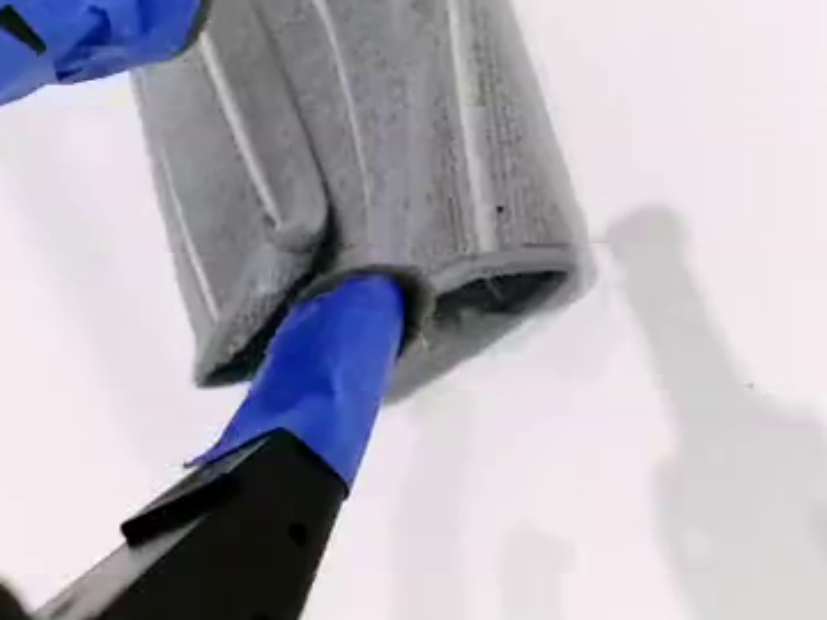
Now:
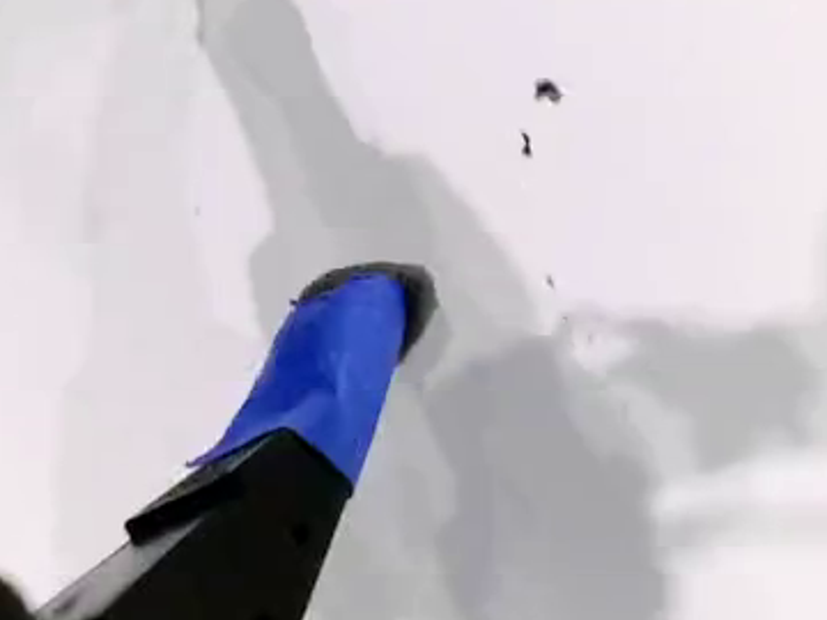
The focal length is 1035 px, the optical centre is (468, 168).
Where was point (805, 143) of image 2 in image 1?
out of view
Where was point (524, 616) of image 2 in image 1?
out of view
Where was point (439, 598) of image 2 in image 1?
out of view
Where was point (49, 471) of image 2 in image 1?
out of view
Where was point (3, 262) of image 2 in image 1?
[503, 483]
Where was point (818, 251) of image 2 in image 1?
out of view
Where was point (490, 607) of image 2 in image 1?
out of view
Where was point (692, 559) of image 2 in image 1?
out of view
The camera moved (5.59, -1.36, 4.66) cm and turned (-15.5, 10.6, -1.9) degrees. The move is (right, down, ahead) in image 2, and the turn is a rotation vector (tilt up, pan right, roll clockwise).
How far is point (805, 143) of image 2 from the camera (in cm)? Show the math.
Same point in image 1: out of view, so can't triangulate
Depth ≈ 13.7 cm
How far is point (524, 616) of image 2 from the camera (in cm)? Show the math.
Same point in image 1: out of view, so can't triangulate
Depth ≈ 17.4 cm
